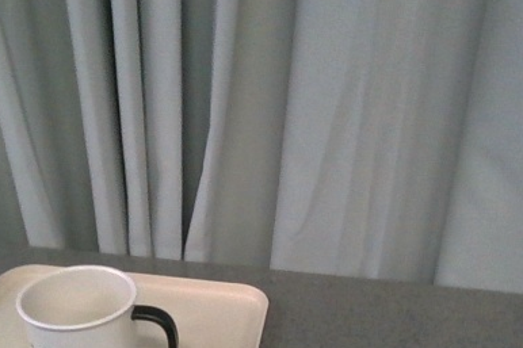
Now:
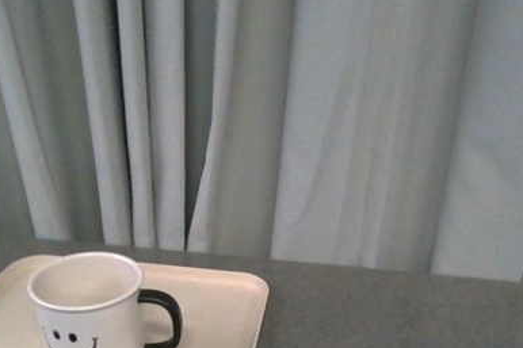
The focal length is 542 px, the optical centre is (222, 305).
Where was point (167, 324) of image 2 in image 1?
[162, 340]
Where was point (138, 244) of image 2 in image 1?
[134, 252]
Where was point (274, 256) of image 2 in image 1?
[274, 266]
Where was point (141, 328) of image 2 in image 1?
[135, 344]
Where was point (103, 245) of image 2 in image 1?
[98, 254]
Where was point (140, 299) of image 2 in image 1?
[134, 316]
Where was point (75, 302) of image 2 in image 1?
[66, 317]
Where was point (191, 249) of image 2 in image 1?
[189, 258]
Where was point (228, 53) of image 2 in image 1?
[226, 57]
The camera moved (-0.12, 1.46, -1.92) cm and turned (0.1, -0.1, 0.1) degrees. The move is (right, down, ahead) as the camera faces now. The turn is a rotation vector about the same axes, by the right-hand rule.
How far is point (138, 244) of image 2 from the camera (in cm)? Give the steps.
Match in image 1: (134, 252)
Lens distortion: small
Without the rotation = (134, 252) rotated by (-0.1, 0.1, -0.1) degrees = (135, 253)
Shift in y = 253 − 244 = 9 px, too small to triangulate
Estimated depth ≈ 71.0 cm
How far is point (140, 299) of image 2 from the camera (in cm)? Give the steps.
Match in image 1: (134, 316)
Lens distortion: small
Without the rotation = (134, 316) rotated by (-0.1, 0.1, -0.1) degrees = (135, 317)
Shift in y = 317 − 299 = 18 px
Pixels from centre = 317 − 305 = 12 px
Depth = (focal length × move down − pixels from centre × move ahead) ÷ shift = (542 × 1.46 − 12 × (-1.92)) ÷ 18 = (791.32 − (-23.04)) ÷ 18 = 814.36 ÷ 18 = 45.2 cm
